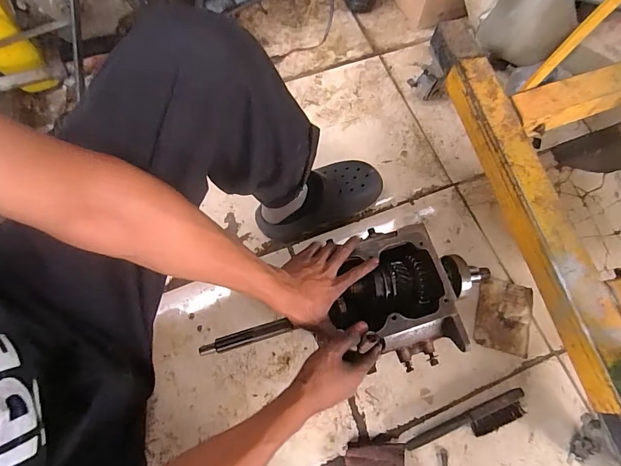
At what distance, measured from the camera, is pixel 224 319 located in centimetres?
77.6

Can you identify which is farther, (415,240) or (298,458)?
(298,458)

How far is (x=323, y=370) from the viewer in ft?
1.515

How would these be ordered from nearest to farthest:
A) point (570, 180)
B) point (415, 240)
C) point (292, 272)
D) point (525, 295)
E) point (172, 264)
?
1. point (172, 264)
2. point (292, 272)
3. point (415, 240)
4. point (525, 295)
5. point (570, 180)

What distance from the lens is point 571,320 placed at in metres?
0.633

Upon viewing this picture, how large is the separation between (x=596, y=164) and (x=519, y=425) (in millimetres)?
630

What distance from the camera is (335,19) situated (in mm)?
1044

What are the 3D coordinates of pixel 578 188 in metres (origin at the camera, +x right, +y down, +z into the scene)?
(0.625, -0.104, 0.881)

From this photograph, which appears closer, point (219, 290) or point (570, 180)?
point (219, 290)

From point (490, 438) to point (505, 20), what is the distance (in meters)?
0.911

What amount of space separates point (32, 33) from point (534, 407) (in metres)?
1.211

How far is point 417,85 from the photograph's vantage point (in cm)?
93.4

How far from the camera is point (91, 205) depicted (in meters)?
0.296

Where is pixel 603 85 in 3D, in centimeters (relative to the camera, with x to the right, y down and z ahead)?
(60.9, -30.6, 78.1)

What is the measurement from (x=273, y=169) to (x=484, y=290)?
1.705 ft

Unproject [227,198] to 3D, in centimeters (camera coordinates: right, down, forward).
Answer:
(-16.3, -6.8, 77.9)

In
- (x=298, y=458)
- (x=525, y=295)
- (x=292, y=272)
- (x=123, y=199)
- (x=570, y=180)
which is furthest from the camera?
(x=570, y=180)

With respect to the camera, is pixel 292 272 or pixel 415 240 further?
pixel 415 240

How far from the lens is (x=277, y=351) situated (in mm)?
745

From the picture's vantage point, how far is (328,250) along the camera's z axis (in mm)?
560

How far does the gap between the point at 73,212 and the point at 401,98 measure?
843mm

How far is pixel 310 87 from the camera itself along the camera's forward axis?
96.4cm

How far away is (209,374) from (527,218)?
645 millimetres
